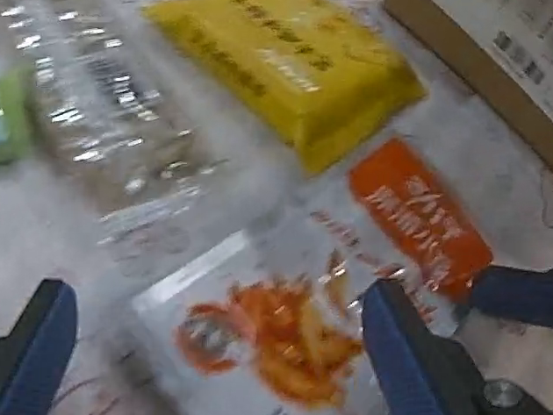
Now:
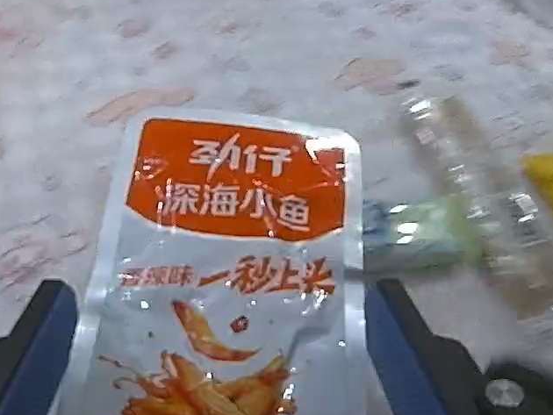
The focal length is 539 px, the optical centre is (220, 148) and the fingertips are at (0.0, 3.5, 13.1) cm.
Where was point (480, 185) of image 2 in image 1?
[62, 53]
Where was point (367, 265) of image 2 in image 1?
out of view
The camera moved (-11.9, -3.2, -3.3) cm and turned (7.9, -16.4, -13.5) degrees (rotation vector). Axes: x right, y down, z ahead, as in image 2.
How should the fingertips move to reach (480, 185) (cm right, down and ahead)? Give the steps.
In image 1: (62, 53)
Lens distortion: too large to triangulate
Depth by eye ≈ 23.5 cm
Right of the camera ≈ 12.4 cm
Down from the camera ≈ 1.8 cm
Offset = (right, down, depth) − fingertips = (12.4, 1.8, 23.5) − (0.0, 3.5, 13.1) = (12.4, -1.7, 10.4) cm
Is that point where the fingertips would close? no
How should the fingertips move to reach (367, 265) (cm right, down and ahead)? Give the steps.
In image 1: out of view, so can't triangulate
Depth by eye ≈ 19.9 cm
Right of the camera ≈ 5.7 cm
Down from the camera ≈ 4.5 cm
Offset = (right, down, depth) − fingertips = (5.7, 4.5, 19.9) − (0.0, 3.5, 13.1) = (5.7, 1.0, 6.8) cm
Is that point where the fingertips would close? no
